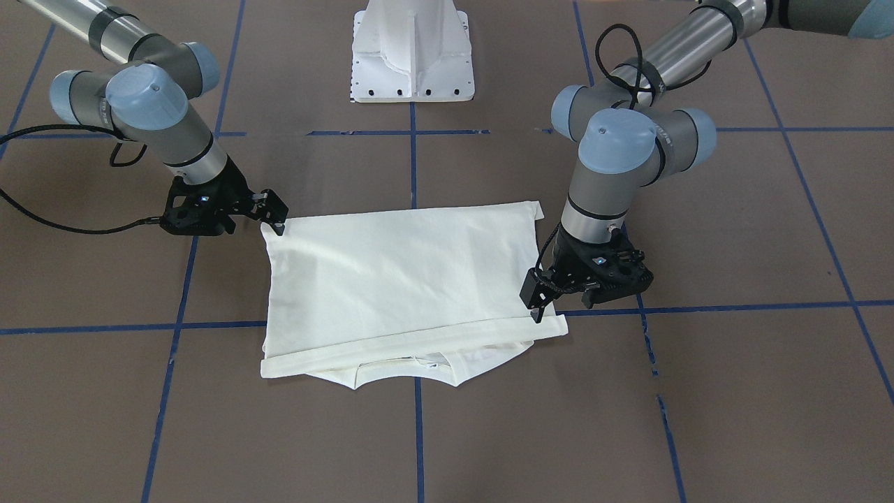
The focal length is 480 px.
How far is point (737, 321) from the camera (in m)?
0.858
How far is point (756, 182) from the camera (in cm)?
98.4
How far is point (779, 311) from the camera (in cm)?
87.2
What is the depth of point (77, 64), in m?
1.038
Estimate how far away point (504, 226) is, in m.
0.890
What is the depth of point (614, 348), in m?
0.823
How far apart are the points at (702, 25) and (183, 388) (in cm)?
96.6
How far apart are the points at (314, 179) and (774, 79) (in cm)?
106.3
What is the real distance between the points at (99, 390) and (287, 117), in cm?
59.6
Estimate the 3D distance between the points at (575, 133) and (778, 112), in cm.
68.2
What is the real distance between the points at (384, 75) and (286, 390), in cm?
67.2
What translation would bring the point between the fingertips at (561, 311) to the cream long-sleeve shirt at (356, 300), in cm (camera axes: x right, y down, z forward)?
-33.5, -0.9, 7.8
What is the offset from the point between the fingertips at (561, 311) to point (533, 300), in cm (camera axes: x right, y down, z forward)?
-5.5, -2.3, -6.7
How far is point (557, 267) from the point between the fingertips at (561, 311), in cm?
11.9
